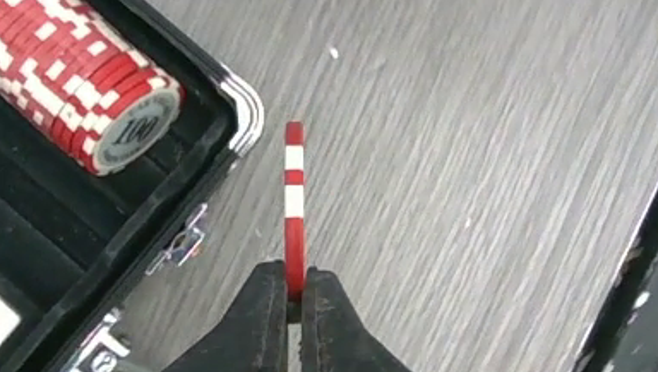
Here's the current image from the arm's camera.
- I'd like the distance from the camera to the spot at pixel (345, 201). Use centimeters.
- 26.8 centimeters.
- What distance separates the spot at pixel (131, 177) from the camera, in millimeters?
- 245 millimeters.
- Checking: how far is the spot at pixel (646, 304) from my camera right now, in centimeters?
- 27.5 centimeters.
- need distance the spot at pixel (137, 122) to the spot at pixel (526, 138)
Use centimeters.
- 13.8 centimeters.
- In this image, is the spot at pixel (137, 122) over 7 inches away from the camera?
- Yes.
